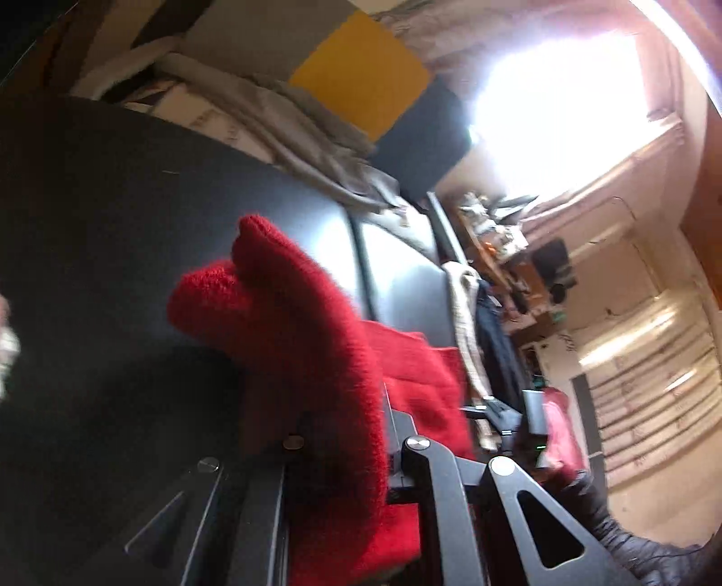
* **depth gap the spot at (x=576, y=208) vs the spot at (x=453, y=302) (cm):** 75.7
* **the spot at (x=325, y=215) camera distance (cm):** 41.2
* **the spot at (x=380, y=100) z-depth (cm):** 72.1
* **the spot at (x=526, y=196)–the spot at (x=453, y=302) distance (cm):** 144.6
